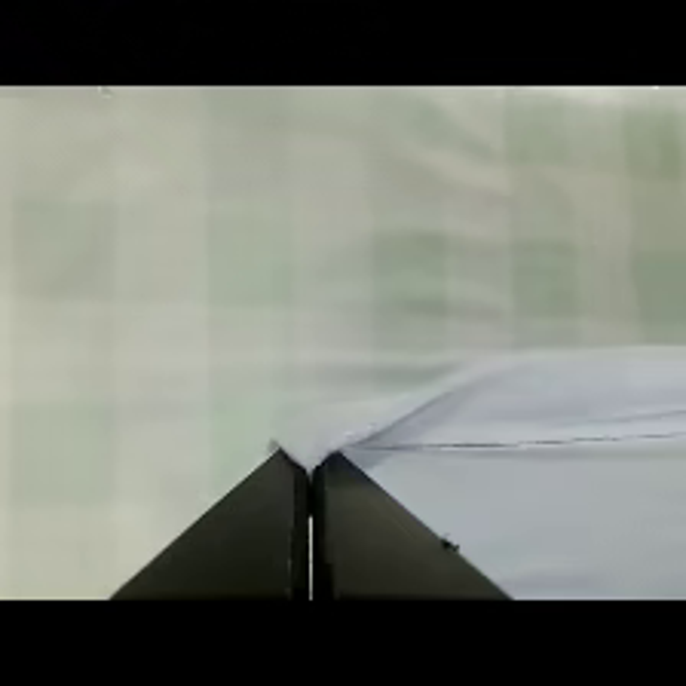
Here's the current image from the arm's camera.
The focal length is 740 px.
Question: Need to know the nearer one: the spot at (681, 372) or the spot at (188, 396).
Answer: the spot at (188, 396)

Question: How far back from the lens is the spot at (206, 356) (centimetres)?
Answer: 31.3 centimetres

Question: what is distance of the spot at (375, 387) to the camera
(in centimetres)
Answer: 33.7 centimetres

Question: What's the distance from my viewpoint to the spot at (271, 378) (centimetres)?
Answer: 32.1 centimetres

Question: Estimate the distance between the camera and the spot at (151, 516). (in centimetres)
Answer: 29.7 centimetres

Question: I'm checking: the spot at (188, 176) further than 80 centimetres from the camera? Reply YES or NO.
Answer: NO

